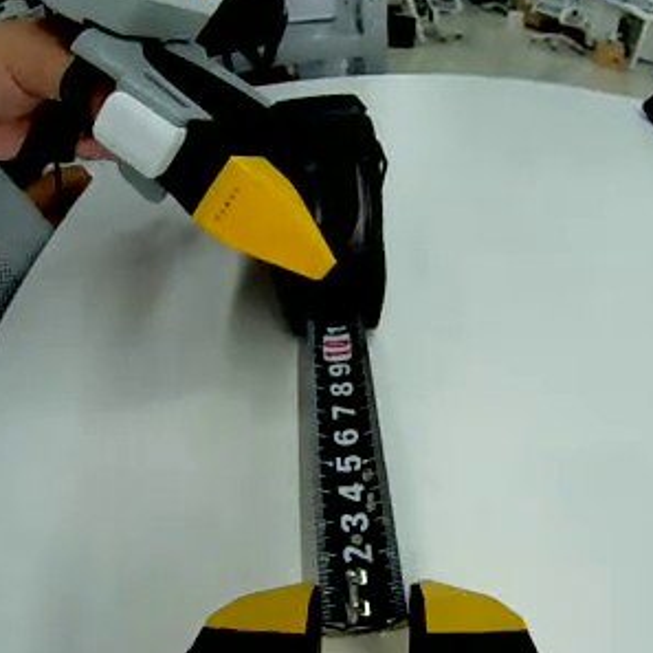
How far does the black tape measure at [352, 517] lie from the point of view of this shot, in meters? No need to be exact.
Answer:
About 0.12 m.
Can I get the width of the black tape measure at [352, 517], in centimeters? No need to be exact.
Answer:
About 2 cm.
